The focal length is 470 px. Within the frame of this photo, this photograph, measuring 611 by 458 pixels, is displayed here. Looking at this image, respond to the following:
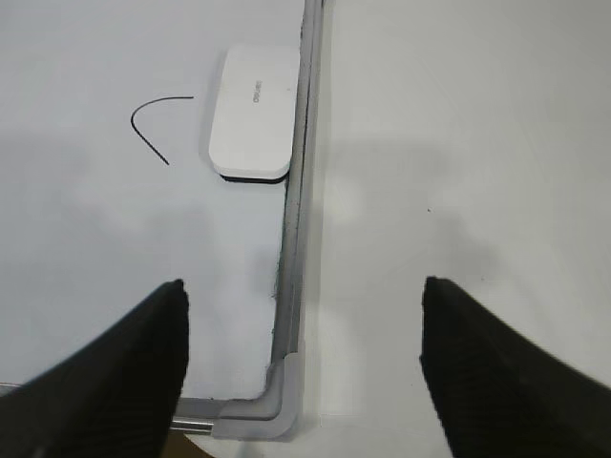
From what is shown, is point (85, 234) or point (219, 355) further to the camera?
point (85, 234)

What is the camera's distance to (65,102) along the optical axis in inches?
15.44

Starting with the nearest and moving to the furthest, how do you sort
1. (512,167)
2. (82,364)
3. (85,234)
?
(82,364), (85,234), (512,167)

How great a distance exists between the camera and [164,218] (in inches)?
13.42

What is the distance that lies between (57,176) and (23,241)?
5.5 centimetres

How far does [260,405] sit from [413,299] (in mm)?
123

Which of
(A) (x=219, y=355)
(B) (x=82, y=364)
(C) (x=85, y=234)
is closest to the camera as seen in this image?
(B) (x=82, y=364)

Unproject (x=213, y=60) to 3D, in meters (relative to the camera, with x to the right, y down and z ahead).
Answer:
(-0.085, -0.136, 0.424)

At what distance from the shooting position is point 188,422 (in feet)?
0.869

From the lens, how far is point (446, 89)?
0.422 m

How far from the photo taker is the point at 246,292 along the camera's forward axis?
311mm

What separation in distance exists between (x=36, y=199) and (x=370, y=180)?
249 millimetres

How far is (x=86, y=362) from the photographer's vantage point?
0.261 feet

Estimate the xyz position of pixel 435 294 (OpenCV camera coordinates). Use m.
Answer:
(0.030, 0.020, 0.111)

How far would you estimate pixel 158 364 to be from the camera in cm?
9.7

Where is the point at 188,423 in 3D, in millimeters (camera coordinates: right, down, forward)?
(-67, 119, 265)

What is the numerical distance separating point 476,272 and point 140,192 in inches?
9.88

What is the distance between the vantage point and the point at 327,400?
28.5 cm

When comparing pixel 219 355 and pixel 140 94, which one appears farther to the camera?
pixel 140 94

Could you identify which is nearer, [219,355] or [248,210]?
[219,355]

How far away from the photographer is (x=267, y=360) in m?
0.287

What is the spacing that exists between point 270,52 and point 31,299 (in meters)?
0.256

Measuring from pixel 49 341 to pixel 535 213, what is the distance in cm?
34.9
